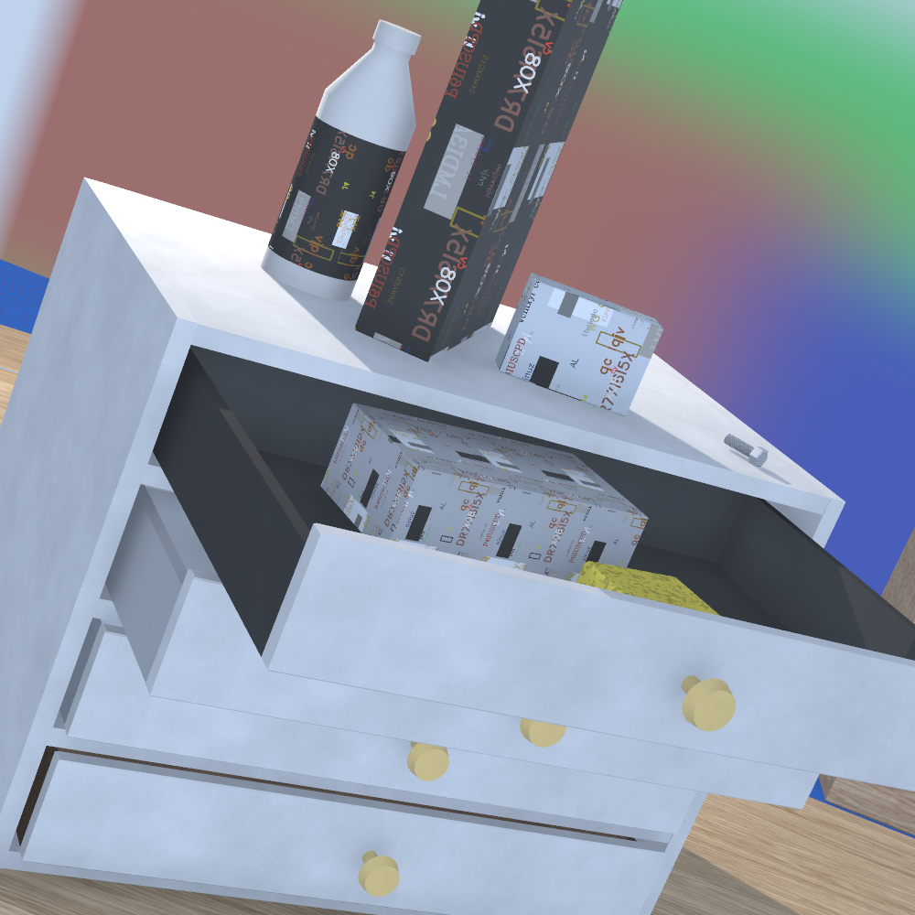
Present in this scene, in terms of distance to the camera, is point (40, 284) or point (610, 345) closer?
point (610, 345)

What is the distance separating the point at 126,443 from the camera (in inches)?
41.90

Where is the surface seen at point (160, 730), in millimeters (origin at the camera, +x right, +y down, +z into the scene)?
(-183, 168, 1123)

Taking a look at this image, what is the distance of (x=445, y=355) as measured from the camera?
120.8 centimetres

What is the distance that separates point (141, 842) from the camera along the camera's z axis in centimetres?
115.0

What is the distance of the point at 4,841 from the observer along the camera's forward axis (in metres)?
1.128

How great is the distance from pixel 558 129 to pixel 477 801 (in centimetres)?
46.5

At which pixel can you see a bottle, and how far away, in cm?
[347, 170], 120.3 cm

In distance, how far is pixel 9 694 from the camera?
1.162 meters

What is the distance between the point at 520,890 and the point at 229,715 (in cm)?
27.3

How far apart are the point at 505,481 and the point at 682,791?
33.2cm

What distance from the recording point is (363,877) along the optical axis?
46.90 inches

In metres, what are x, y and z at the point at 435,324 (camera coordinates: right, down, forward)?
(-0.014, -0.085, 1.163)

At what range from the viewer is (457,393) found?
1122mm

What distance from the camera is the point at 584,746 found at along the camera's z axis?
1109 millimetres

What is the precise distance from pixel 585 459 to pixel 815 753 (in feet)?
1.037

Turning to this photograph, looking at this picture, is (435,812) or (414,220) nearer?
(414,220)

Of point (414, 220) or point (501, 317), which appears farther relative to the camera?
point (501, 317)
